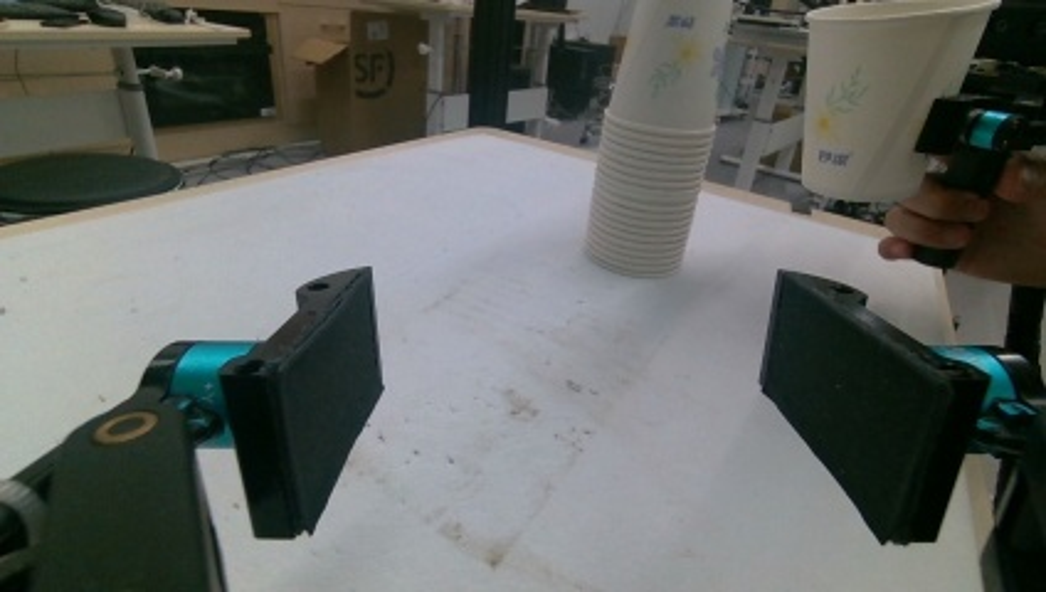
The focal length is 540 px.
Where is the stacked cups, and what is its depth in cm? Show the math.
Location: (654, 136)
Opposite edges: (604, 127), (711, 143)
Span in the image = √((711 − 604)² + (143 − 127)²) = 108 px
Physical span ≈ 6.7 cm
Depth = focal length × physical span / span in the image = 540 × 6.7 / 108 = 33.5 cm
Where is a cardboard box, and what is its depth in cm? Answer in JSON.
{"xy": [371, 77], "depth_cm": 241.8}
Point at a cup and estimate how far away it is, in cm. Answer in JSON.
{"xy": [884, 94], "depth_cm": 22.7}
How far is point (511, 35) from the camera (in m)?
1.417
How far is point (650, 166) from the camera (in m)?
0.331
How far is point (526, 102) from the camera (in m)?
2.637
